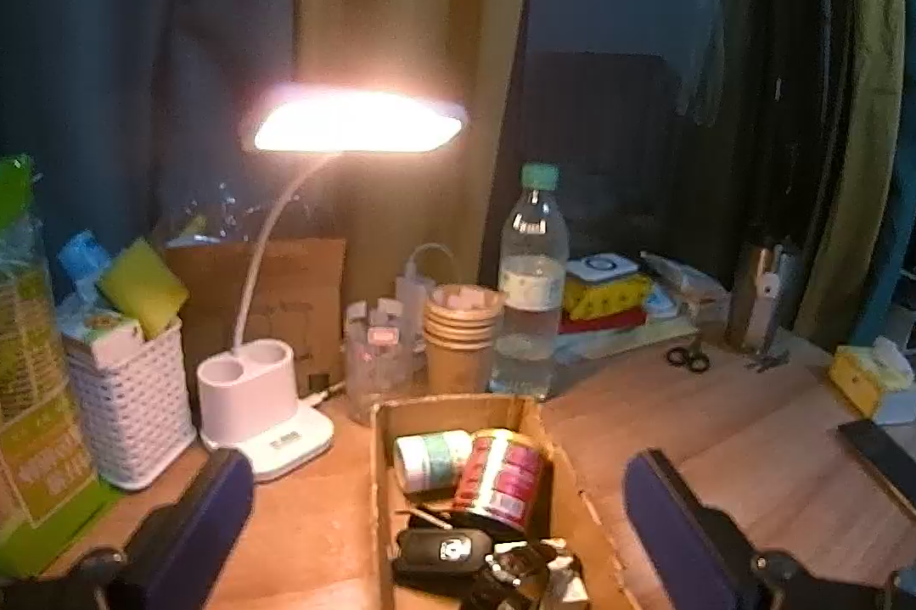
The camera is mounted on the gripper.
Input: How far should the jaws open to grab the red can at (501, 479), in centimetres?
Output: 5 centimetres
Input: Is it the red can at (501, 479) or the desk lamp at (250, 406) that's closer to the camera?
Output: the red can
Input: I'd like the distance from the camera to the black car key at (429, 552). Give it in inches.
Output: 12 inches
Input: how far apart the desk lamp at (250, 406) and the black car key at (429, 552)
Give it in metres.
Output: 0.20 metres
